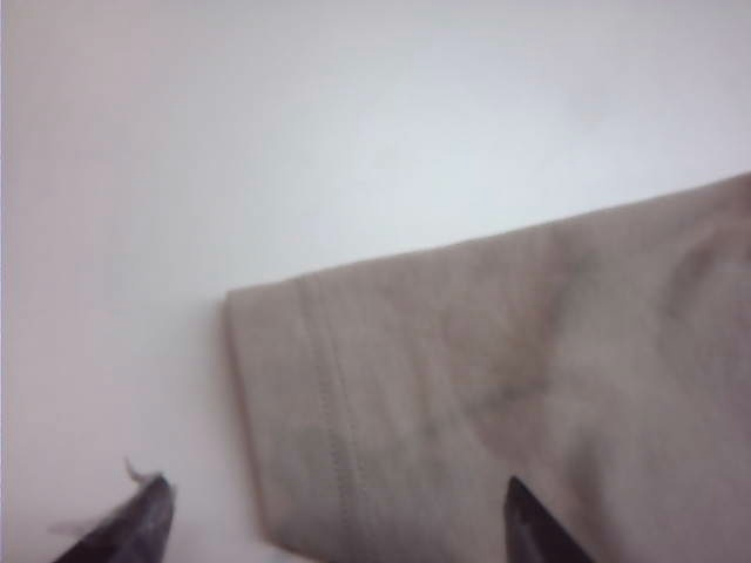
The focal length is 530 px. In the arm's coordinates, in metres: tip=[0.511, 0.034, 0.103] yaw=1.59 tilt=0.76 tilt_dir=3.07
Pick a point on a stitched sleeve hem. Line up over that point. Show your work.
Stitched sleeve hem: at (335, 433)
Where the gripper would land: (333, 466)
Gap right in the image ≈ 0.000 m
Gap up in the image ≈ 0.009 m
Image right, in the arm's axes = (cos(yaw), sin(yaw)) = (cos(1.59), sin(1.59)) = (-0.019, 1.000)
Image up, in the arm's axes = (-sin(yaw), cos(yaw)) = (-1.000, -0.019)
Move = gap right * image right + gap up * image up = 0.000 * (-0.019, 1.000) + 0.009 * (-1.000, -0.019) = (-0.009, 0.000) m
Target = tip + move = (0.511, 0.034) + (-0.009, 0.000) = (0.502, 0.034) m
Length of the move = sqrt((-0.009)^2 + 0.000^2) = 0.009 m
Lined up to begin with (within 0.02 m)? 0.009 < 0.02, so yes
